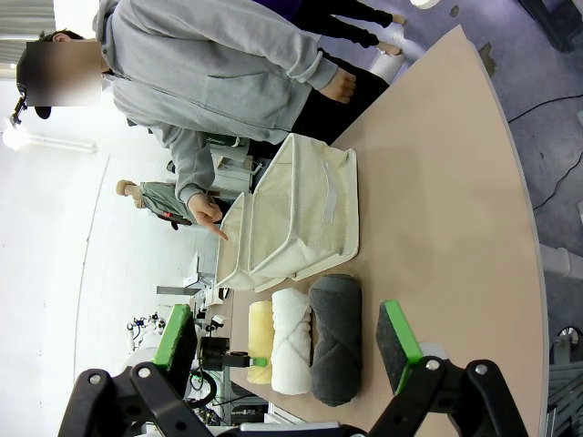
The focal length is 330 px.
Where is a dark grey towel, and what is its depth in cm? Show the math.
Location: (334, 295)
Endpoints: (318, 340), (361, 340)
Size in pixels = 361 - 318 = 43 px
Physical size ≈ 6.8 cm
Depth = focal length * physical size / size in pixels = 330 * 6.8 / 43 = 52.2 cm
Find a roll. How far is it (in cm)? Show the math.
Location: (292, 340)
Endpoints: (273, 341), (311, 341)
Size in pixels = 311 - 273 = 38 px
Physical size ≈ 7.4 cm
Depth = focal length * physical size / size in pixels = 330 * 7.4 / 38 = 64.3 cm
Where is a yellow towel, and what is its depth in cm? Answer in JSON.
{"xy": [260, 309], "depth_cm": 82.3}
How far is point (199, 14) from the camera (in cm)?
54.8
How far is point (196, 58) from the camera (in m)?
0.632
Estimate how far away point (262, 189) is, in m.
0.800
